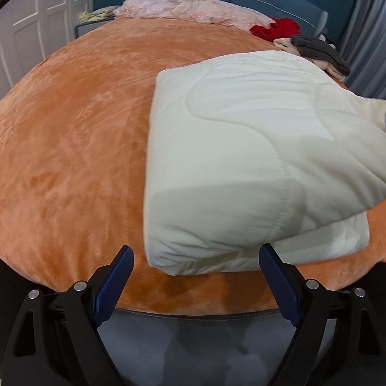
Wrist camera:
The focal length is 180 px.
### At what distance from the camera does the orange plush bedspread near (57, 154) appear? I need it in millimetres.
Around 196 millimetres.

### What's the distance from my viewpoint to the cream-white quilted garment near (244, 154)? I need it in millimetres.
Around 96 millimetres.

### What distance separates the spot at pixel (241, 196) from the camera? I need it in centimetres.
Around 9.5 centimetres.

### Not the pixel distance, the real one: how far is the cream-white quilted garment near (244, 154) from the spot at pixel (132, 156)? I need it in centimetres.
Around 15.4 centimetres.

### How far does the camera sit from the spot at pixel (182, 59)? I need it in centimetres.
Around 39.0 centimetres.

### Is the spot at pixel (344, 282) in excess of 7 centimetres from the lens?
Yes.

